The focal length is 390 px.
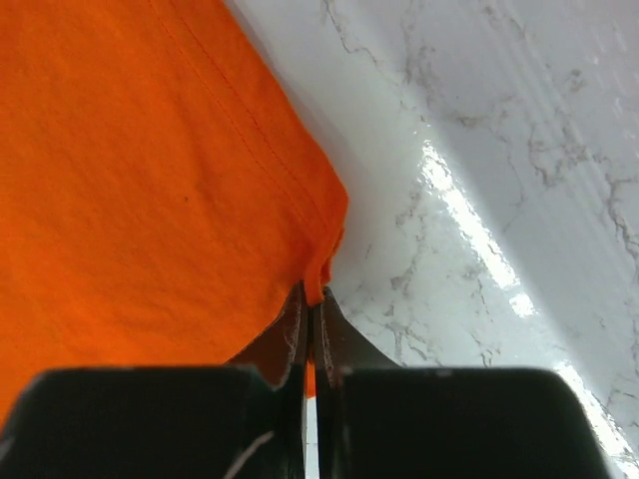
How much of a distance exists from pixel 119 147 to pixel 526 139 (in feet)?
0.474

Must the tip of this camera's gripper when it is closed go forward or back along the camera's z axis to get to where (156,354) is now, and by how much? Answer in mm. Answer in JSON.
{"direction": "forward", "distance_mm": 23}

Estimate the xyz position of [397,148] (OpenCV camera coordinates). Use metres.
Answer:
(0.028, -0.032, 0.134)

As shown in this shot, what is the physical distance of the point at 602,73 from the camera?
0.392ft

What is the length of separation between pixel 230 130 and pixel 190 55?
0.091 ft

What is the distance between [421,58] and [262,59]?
53 millimetres

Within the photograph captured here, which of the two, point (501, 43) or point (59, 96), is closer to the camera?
point (501, 43)

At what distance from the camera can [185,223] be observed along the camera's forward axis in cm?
15.1

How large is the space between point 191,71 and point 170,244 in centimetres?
6.6

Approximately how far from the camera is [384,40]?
0.411 ft

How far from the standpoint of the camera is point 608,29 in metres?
0.116

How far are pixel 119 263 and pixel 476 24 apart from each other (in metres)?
0.158

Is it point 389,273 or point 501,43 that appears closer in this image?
point 501,43

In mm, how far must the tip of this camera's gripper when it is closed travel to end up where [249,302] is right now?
28

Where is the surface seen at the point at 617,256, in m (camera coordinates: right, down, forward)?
(0.104, 0.006, 0.134)

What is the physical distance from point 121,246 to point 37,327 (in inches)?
2.45

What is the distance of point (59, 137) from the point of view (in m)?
0.147

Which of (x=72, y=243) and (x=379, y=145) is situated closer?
(x=379, y=145)

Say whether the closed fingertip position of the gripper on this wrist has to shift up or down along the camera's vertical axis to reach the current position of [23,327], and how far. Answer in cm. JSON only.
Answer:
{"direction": "down", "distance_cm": 1.9}

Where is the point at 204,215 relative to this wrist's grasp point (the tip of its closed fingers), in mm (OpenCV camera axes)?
(-41, -30, 0)

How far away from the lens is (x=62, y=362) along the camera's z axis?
180 millimetres

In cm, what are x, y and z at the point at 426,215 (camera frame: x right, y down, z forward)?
(3.9, -0.9, 13.9)

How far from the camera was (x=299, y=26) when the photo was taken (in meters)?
0.128

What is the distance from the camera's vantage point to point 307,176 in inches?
5.53

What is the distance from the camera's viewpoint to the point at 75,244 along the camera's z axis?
16.0 centimetres
